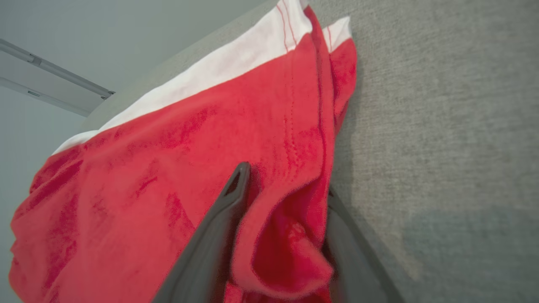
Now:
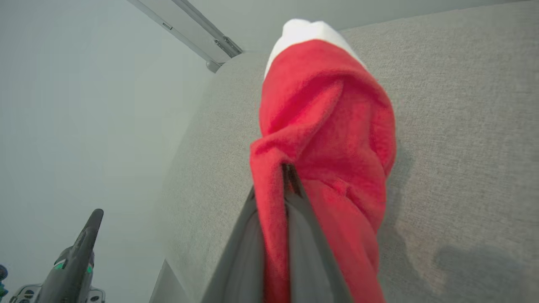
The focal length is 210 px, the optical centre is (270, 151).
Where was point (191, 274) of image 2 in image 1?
out of view
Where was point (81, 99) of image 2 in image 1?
out of view
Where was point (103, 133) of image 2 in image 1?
out of view
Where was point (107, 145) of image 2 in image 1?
out of view
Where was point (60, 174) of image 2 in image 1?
out of view
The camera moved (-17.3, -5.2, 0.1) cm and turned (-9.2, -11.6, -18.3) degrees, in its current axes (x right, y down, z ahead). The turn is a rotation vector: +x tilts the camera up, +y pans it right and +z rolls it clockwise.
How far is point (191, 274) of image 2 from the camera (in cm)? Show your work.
Same point in image 1: out of view, so can't triangulate
Estimated depth ~ 31.2 cm
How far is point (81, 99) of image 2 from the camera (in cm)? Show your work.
Same point in image 1: out of view, so can't triangulate
Estimated depth ~ 60.7 cm
